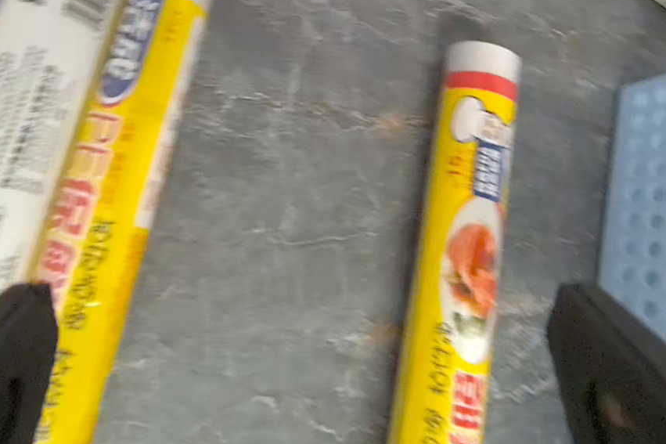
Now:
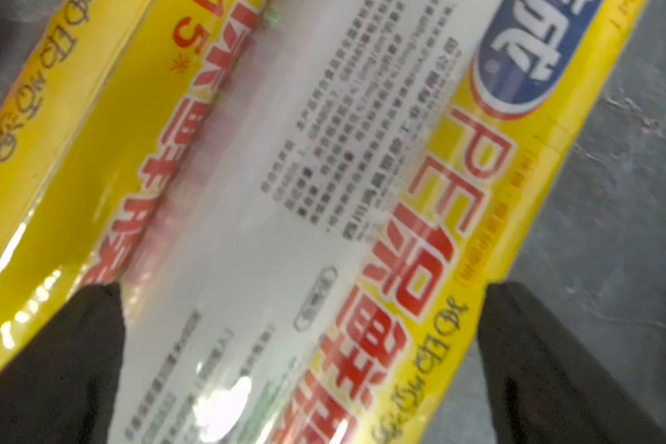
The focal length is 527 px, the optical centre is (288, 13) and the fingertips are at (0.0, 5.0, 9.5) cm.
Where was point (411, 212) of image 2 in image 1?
[69, 179]
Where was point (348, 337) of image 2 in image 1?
[41, 267]
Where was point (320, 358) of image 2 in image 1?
[15, 274]
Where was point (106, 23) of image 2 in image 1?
out of view
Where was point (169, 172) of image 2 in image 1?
out of view
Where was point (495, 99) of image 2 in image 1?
[105, 98]
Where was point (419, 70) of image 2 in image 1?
[30, 85]
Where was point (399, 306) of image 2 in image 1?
[66, 234]
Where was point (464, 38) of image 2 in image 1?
[63, 65]
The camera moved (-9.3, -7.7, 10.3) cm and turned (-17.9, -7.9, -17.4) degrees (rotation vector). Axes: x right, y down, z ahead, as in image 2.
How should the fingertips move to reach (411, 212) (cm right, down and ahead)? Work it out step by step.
Same point in image 1: (69, 179)
Lens distortion: small
With the camera's turn undone = (69, 179) rotated by (17.9, 7.9, 17.4) degrees = (142, -49)
Parallax in x = 142 - 411 = -269 px
Pixels from centre = 142 - 288 = -146 px
Depth = (focal length × move right - pixels from centre × move ahead) / parallax = (527 × (-9.3) - (-146) × 10.3) / (-269) = (-4901.1 - (-1503.8)) / (-269) = -3397.3 / (-269) = 12.6 cm
Right of the camera ≈ 2.9 cm
Down from the camera ≈ 4.5 cm
Offset = (right, down, depth) - fingertips = (2.9, 4.5, 12.6) - (0.0, 5.0, 9.5) = (2.9, -0.5, 3.1) cm
Between the fingers? no
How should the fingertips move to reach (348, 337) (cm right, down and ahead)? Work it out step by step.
Same point in image 1: (41, 267)
Lens distortion: small
With the camera's turn undone = (41, 267) rotated by (17.9, 7.9, 17.4) degrees = (105, 17)
Parallax in y = 17 - 337 = -320 px
Pixels from centre = 17 - 13 = 4 px
Depth = (focal length × move down - pixels from centre × move ahead) / parallax = (527 × (-7.7) - 4 × 10.3) / (-320) = (-4057.9 - 41.2) / (-320) = -4099.1 / (-320) = 12.8 cm
Right of the camera ≈ 1.5 cm
Down from the camera ≈ 7.4 cm
Offset = (right, down, depth) - fingertips = (1.5, 7.4, 12.8) - (0.0, 5.0, 9.5) = (1.5, 2.4, 3.3) cm
Between the fingers? no
